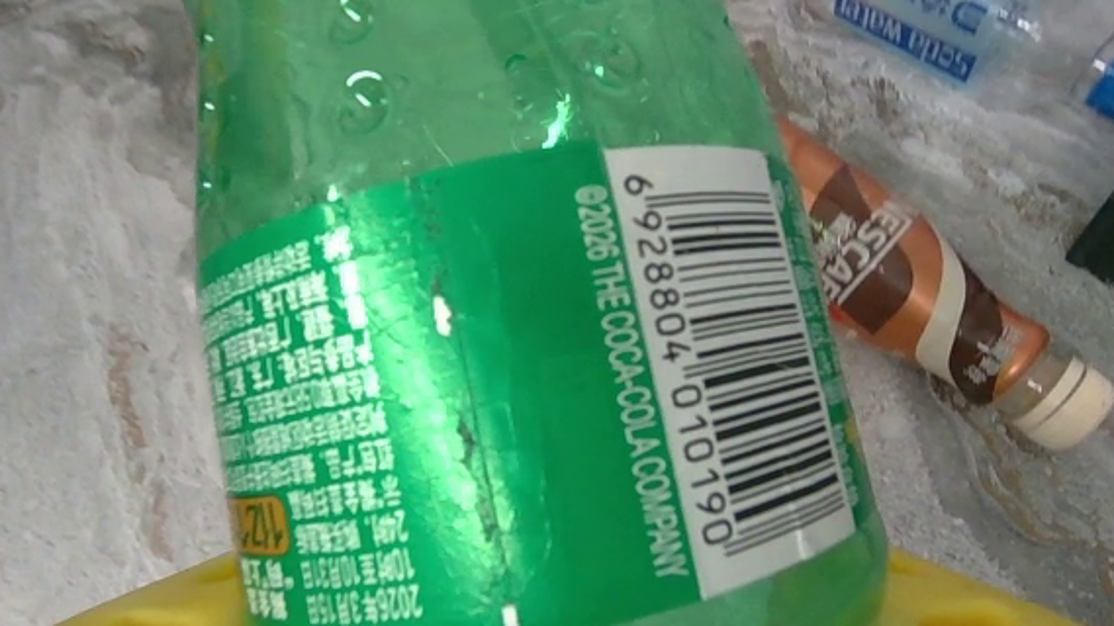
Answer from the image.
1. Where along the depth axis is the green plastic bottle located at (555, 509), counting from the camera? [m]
0.057 metres
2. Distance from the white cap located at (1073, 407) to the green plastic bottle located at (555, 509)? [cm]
27.0 centimetres
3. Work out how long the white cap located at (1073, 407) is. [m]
0.031 metres
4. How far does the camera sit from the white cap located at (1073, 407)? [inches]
10.1 inches
